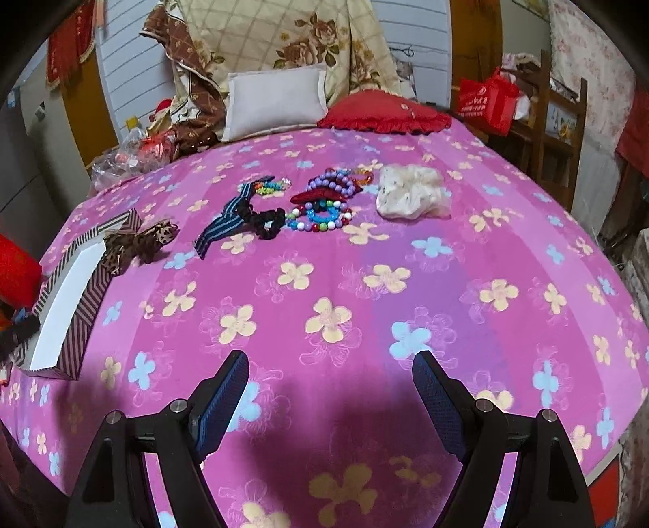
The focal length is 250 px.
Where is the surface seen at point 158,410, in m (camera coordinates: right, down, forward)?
(-0.144, 0.105, 0.161)

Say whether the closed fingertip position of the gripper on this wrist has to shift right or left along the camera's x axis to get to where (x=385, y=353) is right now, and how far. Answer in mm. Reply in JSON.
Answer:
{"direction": "right", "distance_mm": 45}

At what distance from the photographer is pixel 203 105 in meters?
0.715

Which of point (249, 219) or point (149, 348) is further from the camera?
point (249, 219)

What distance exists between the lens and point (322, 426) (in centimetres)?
15.3

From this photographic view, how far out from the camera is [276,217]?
29.8cm

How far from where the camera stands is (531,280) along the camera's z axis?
213mm

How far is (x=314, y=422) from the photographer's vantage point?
0.156m

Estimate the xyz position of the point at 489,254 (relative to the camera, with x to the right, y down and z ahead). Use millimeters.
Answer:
(190, -40, 243)

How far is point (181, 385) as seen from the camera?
0.177 m

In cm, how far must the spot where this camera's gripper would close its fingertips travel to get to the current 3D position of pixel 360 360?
6.3

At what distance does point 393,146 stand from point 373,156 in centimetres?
9.7

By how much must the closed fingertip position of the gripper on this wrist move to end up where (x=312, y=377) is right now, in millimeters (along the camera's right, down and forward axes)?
(-11, 29, 49)

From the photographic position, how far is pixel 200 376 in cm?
18.2

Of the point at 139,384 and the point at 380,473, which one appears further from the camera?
the point at 139,384

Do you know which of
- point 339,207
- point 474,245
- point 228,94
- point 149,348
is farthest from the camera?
point 228,94

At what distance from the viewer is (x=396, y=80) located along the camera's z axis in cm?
72.5

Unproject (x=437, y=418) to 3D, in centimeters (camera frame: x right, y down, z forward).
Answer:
(4.2, 4.9, 7.8)

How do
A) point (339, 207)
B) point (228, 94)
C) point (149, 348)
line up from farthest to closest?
point (228, 94)
point (339, 207)
point (149, 348)

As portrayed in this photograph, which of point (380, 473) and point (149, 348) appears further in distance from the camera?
point (149, 348)

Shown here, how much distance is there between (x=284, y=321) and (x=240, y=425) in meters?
0.095

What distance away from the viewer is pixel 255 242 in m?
0.289

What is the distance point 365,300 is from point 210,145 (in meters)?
0.942

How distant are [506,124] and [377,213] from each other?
993mm

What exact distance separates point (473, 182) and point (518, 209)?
0.314ft

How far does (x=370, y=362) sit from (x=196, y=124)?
1029 millimetres

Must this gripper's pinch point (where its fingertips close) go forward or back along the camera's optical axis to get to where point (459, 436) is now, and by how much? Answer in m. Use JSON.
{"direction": "back", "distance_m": 0.069}
